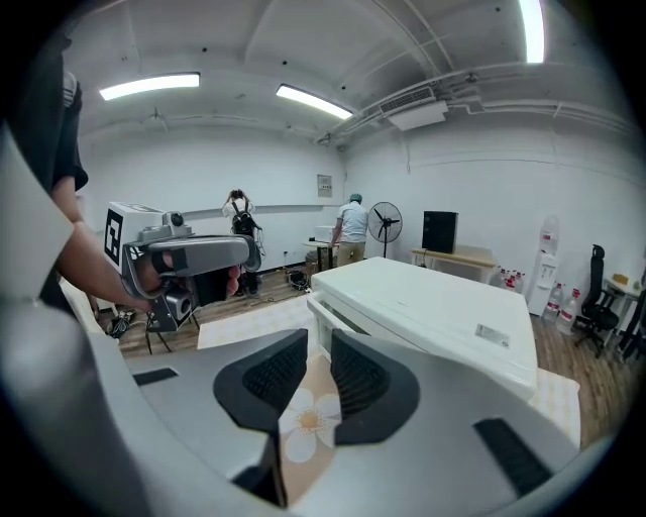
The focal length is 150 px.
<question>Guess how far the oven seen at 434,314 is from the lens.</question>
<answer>0.183 m</answer>
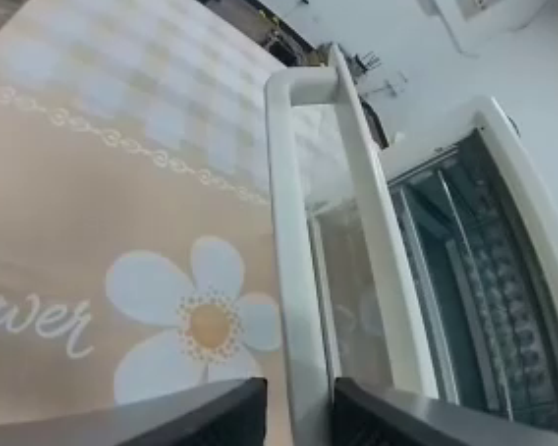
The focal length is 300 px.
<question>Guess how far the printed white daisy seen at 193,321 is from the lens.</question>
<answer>0.239 m</answer>
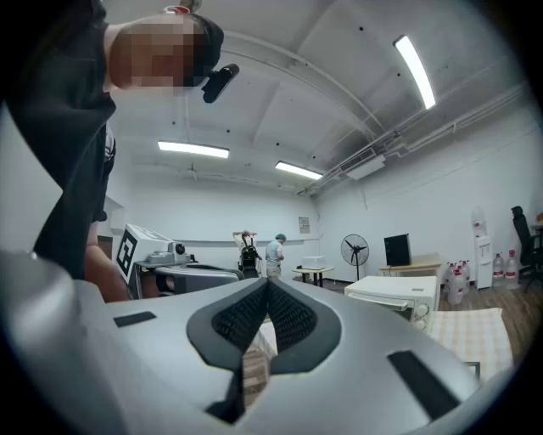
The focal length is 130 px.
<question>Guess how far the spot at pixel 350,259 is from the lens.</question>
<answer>2.838 m</answer>
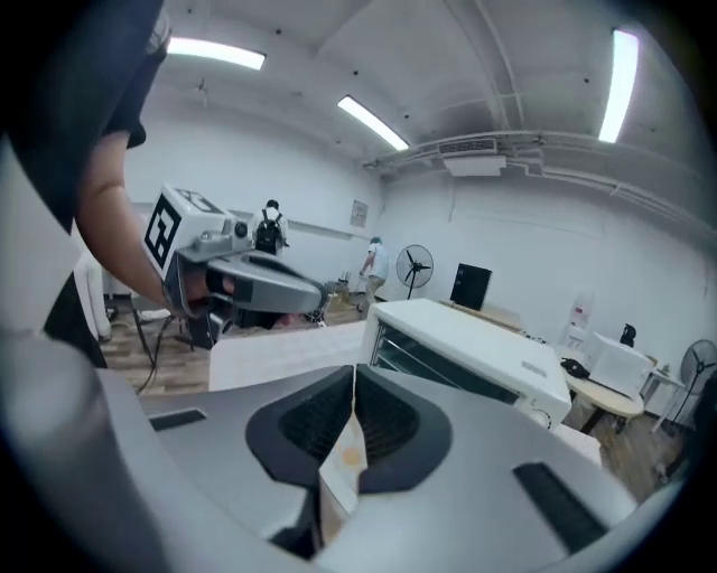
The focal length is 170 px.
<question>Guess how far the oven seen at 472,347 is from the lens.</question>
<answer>0.249 m</answer>
